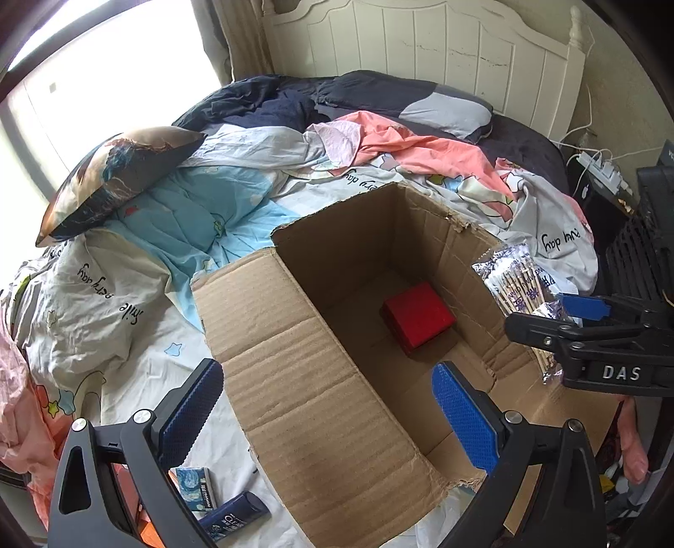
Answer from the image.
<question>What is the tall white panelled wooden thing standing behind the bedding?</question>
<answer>It is the headboard of a bed.</answer>
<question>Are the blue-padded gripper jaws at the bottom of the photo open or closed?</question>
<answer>The gripper is open.</answer>
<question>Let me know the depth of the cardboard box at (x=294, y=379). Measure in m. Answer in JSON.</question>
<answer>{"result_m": 0.154}</answer>
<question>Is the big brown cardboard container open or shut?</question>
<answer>Open</answer>
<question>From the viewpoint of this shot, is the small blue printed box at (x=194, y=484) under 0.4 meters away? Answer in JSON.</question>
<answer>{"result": true}</answer>
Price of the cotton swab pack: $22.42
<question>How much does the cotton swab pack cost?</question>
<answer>$22.42</answer>
